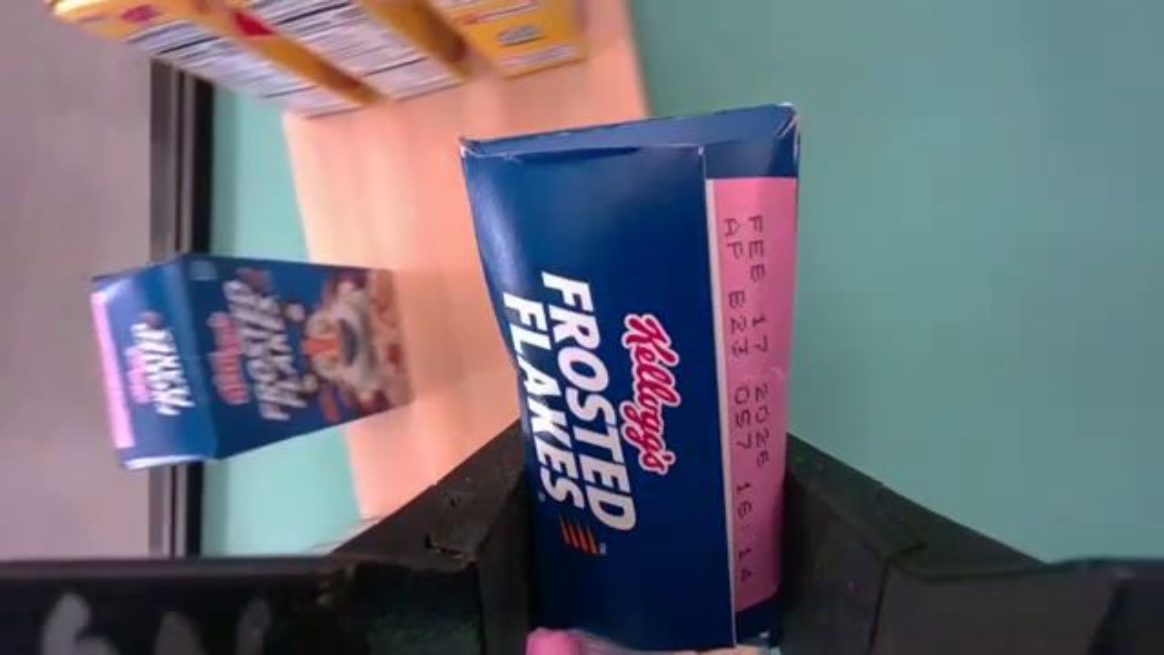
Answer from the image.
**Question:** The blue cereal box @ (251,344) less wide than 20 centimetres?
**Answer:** Yes.

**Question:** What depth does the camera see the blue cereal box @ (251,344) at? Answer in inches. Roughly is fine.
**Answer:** 8 inches from the camera.

